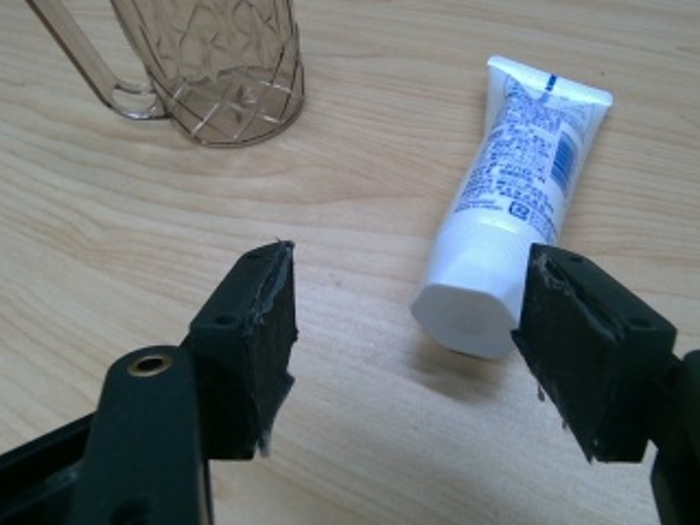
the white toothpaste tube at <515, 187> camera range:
15 centimeters.
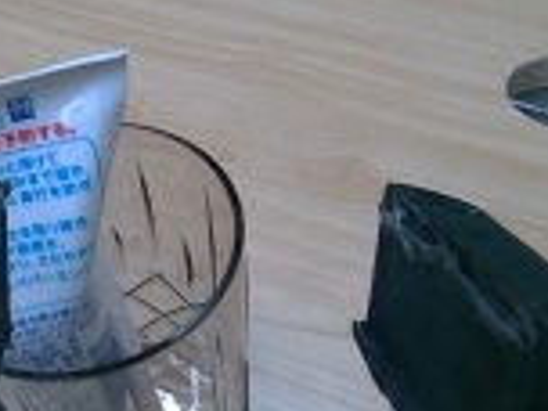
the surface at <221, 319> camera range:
17 centimeters.
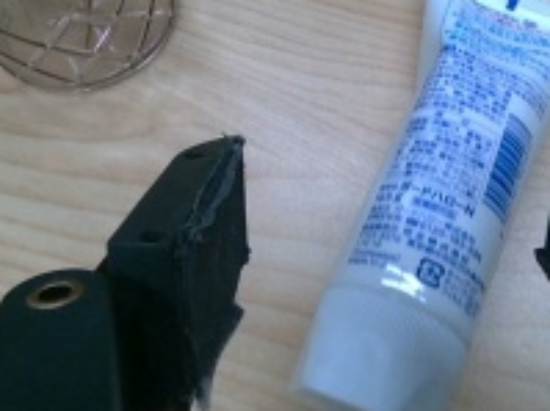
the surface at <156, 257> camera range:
7 centimeters.
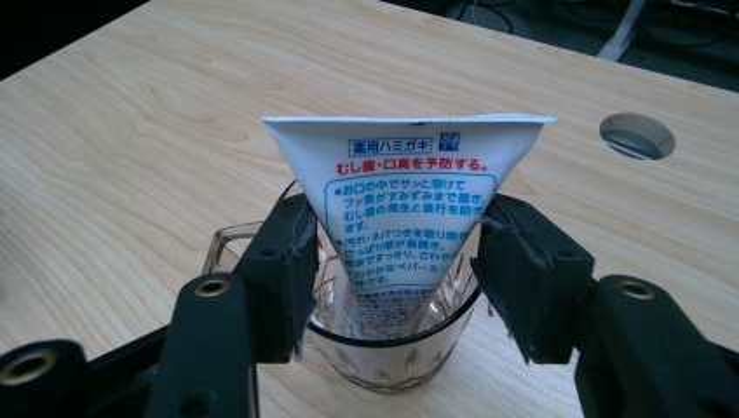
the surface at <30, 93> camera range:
37 centimeters.
